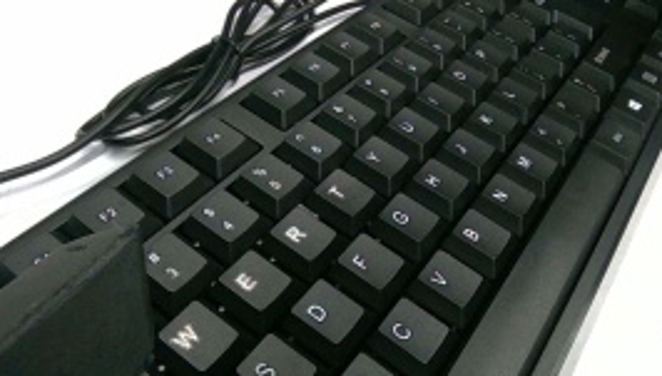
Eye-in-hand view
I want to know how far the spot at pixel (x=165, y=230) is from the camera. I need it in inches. 5.6
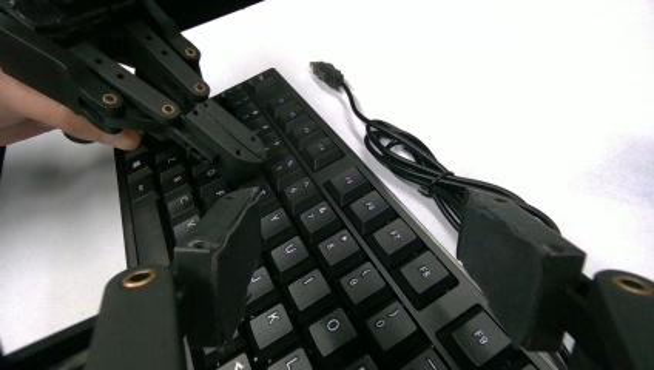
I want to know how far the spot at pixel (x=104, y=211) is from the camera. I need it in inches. 8.3
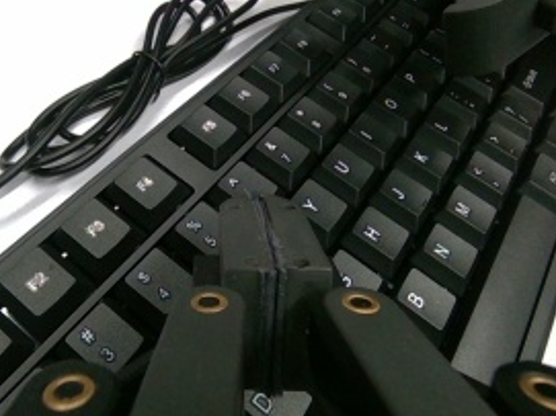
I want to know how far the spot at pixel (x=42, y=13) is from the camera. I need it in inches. 7.1
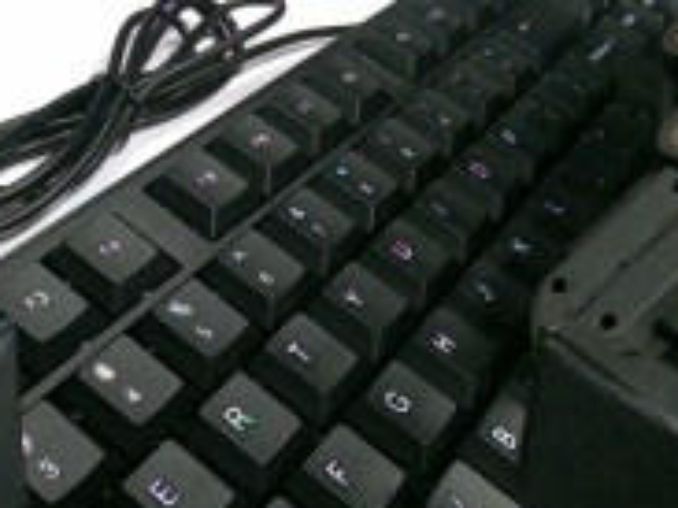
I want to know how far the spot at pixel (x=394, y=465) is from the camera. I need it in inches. 5.4
